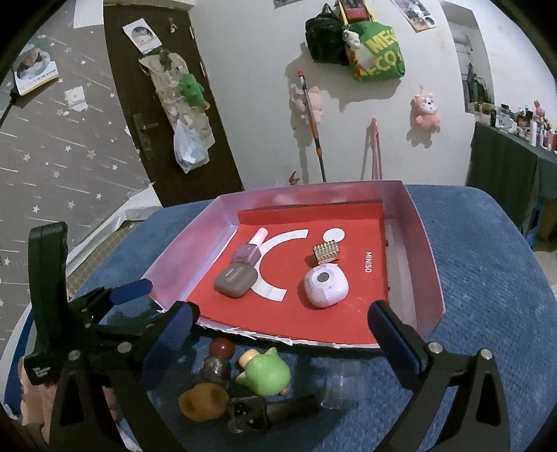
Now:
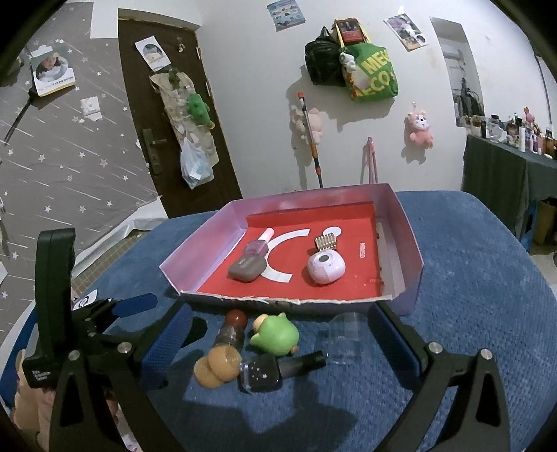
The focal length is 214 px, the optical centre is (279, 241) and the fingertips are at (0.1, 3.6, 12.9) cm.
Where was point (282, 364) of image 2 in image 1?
[270, 409]
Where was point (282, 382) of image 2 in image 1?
[271, 427]
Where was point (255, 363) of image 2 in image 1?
[241, 405]
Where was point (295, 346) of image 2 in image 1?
[285, 388]
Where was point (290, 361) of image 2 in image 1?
[279, 403]
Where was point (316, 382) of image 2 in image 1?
[307, 428]
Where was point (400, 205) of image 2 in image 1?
[415, 208]
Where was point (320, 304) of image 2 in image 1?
[315, 346]
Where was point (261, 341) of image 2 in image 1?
[248, 382]
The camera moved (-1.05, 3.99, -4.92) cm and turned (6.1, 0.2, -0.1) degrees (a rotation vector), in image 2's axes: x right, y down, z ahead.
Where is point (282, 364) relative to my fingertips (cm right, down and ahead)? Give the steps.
In image 1: (270, 409)
Lens distortion: too large to triangulate
Depth ≈ 16.9 cm
Right of the camera ≈ 0.3 cm
Down from the camera ≈ 11.0 cm
Offset = (right, down, depth) − fingertips = (0.3, 11.0, 16.9) − (0.1, 3.6, 12.9) = (0.2, 7.4, 4.0) cm
Between the fingers? no
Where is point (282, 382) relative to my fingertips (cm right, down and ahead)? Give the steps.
In image 1: (271, 427)
Lens distortion: too large to triangulate
Depth ≈ 16.3 cm
Right of the camera ≈ 0.3 cm
Down from the camera ≈ 12.8 cm
Offset = (right, down, depth) − fingertips = (0.3, 12.8, 16.3) − (0.1, 3.6, 12.9) = (0.2, 9.2, 3.4) cm
Between the fingers? no
